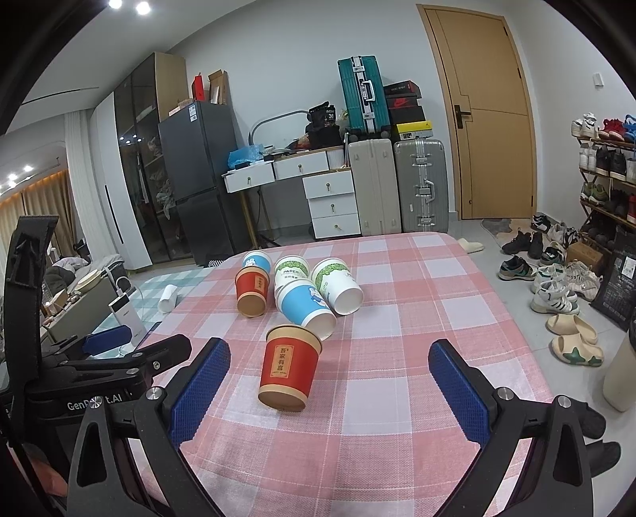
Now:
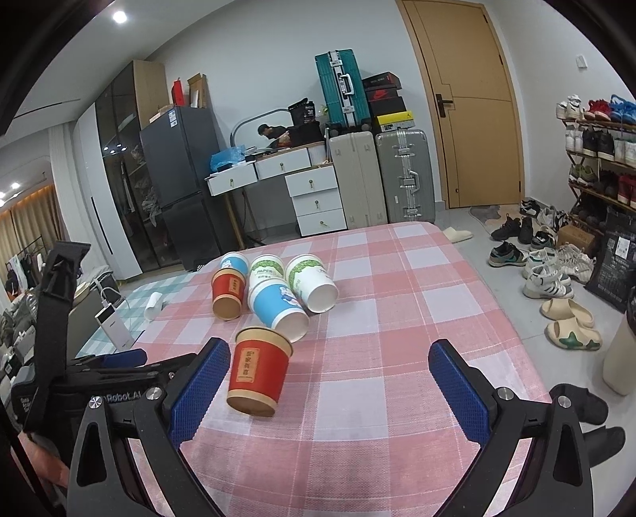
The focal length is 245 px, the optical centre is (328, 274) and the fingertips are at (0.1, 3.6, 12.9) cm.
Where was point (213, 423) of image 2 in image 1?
[241, 418]
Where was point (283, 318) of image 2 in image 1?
[313, 318]
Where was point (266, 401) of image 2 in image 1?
[299, 396]
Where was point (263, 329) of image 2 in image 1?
[296, 328]
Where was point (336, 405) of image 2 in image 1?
[363, 401]
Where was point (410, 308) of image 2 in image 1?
[430, 314]
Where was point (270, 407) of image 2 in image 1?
[302, 402]
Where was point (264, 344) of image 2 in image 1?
[298, 342]
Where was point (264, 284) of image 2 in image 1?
[293, 285]
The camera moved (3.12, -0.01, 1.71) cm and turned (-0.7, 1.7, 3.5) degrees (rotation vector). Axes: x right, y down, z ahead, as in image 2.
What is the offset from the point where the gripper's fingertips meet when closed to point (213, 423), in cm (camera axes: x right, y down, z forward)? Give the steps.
In image 1: (241, 418)
Lens distortion: too large to triangulate
Estimated depth ~ 22.4 cm
Right of the camera ~ -13.4 cm
Down from the camera ~ 17.5 cm
From the fingertips = (right, down, depth) - fingertips = (-13.4, 17.5, 22.4) - (0.1, 3.6, 12.9) = (-13.5, 13.9, 9.5) cm
Would closing now pinch that exact spot? no
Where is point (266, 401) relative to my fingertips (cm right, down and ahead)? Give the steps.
In image 1: (299, 396)
Lens distortion: too large to triangulate
Estimated depth ~ 20.6 cm
Right of the camera ~ -5.9 cm
Down from the camera ~ 12.2 cm
From the fingertips = (right, down, depth) - fingertips = (-5.9, 12.2, 20.6) - (0.1, 3.6, 12.9) = (-6.0, 8.6, 7.7) cm
Would closing now pinch that exact spot? no
